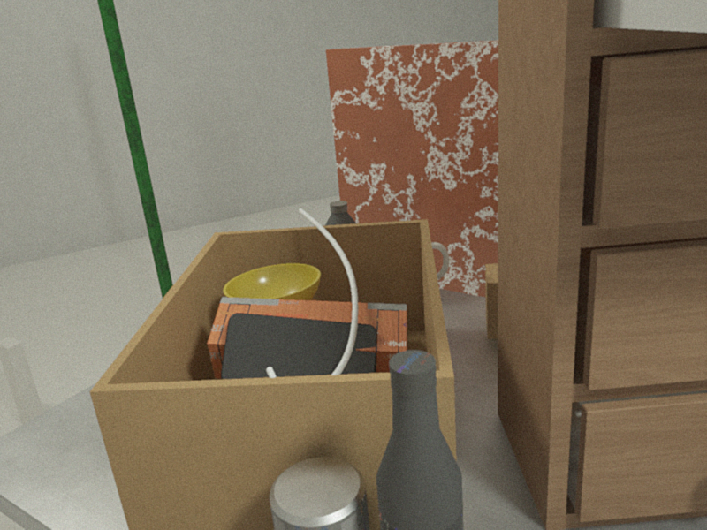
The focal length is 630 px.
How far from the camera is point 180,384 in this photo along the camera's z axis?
520 mm

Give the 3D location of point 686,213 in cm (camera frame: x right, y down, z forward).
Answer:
(23.4, -3.6, 44.1)

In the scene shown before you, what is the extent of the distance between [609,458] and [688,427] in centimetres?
6.8

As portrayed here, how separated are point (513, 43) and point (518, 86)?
0.122 feet

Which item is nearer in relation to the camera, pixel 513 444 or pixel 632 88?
pixel 632 88

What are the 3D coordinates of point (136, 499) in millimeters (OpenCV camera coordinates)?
(-194, 210, 563)

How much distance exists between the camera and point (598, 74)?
579 mm

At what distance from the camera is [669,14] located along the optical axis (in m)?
0.330

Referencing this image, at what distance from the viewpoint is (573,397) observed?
510mm

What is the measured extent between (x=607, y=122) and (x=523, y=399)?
289mm

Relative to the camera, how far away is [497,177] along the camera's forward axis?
107.9 cm

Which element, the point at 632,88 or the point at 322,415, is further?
the point at 322,415

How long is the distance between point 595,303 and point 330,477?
0.789 feet

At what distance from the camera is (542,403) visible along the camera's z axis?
538 millimetres

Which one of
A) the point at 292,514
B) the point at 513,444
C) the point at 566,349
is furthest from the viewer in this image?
the point at 513,444

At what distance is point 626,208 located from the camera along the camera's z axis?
438 mm

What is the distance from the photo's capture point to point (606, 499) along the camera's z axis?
535 millimetres

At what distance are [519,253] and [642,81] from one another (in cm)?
19.8

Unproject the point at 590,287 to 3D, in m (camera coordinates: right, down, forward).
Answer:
(0.177, 0.017, 0.470)

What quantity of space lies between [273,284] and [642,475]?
484mm

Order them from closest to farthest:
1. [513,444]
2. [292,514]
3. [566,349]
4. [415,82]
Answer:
[292,514] → [566,349] → [513,444] → [415,82]

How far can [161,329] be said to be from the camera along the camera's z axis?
0.653 m
